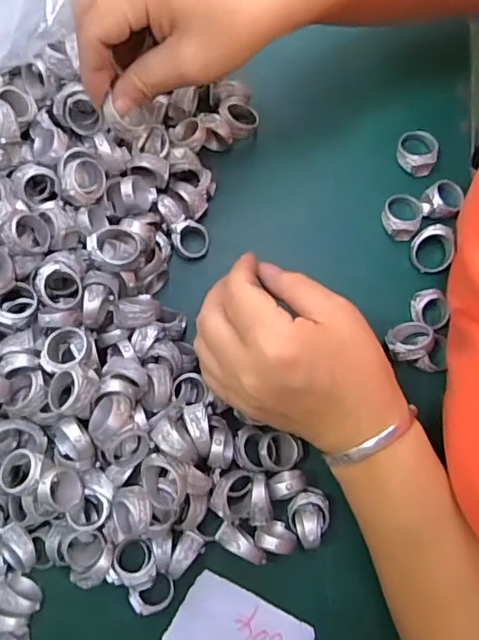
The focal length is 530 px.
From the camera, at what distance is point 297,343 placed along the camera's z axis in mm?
255

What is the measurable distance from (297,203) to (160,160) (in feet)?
0.335

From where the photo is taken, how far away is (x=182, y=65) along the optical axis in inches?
11.04

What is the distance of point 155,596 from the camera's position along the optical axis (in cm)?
30.0

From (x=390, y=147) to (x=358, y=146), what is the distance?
0.021 m

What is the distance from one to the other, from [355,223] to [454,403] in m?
0.147

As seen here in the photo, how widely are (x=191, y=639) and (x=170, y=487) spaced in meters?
0.091

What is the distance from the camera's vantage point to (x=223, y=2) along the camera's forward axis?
26.9 cm

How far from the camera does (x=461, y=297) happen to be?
289 millimetres

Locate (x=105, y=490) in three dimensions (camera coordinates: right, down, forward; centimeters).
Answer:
(-7.3, 9.3, 28.4)

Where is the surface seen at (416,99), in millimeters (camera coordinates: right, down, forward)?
(123, -152, 384)

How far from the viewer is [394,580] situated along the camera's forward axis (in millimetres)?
277

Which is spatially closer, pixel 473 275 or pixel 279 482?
pixel 473 275

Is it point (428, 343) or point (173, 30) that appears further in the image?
point (428, 343)

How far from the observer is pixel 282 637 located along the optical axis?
30.4 centimetres

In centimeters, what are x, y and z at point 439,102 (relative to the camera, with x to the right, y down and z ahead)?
(13.7, -14.9, 38.2)

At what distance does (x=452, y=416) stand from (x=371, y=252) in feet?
0.430

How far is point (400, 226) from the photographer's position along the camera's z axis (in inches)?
13.96

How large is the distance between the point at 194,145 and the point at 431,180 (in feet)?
0.531

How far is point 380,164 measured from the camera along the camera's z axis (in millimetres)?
378

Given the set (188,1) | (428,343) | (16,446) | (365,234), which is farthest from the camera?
(365,234)

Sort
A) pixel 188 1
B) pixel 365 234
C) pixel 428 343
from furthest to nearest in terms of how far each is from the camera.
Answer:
pixel 365 234 > pixel 428 343 > pixel 188 1

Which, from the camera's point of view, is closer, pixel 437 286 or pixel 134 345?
pixel 134 345
